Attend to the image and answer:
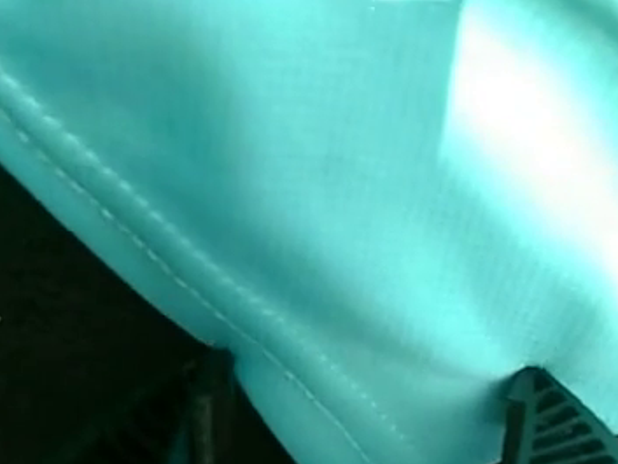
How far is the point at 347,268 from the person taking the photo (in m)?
0.12

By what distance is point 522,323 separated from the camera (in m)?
0.12

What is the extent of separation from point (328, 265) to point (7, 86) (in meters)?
0.05

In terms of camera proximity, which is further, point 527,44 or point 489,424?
point 489,424

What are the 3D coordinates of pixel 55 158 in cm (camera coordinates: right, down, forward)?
(-3.5, -1.0, 10.9)

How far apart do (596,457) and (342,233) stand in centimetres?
4.3

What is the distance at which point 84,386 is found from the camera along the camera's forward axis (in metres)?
0.14

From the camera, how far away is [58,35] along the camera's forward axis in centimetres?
10.1

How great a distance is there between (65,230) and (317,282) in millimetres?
39

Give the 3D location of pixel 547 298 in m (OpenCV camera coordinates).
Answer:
(0.033, 0.009, 0.114)

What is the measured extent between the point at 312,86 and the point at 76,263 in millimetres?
48

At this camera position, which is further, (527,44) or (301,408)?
(301,408)

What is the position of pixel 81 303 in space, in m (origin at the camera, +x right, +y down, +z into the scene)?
(-0.037, 0.012, 0.128)

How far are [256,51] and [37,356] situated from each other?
0.07m

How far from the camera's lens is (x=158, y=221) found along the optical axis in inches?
4.50

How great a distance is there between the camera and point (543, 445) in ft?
0.34

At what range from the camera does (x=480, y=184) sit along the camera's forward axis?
10.9 cm

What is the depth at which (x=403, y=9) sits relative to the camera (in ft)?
0.32

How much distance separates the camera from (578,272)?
0.365 ft
